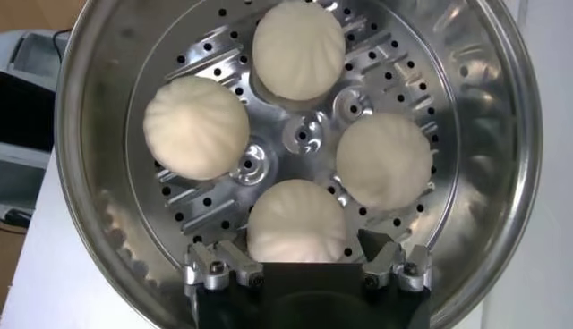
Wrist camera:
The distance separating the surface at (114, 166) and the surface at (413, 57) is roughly 25.7 cm.
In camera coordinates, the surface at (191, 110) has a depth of 19.2 cm.
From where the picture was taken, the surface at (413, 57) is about 25.6 cm away.
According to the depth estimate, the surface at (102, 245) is 15.9 cm from the camera.
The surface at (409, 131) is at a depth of 20.9 cm.
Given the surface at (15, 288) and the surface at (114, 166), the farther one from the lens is the surface at (15, 288).
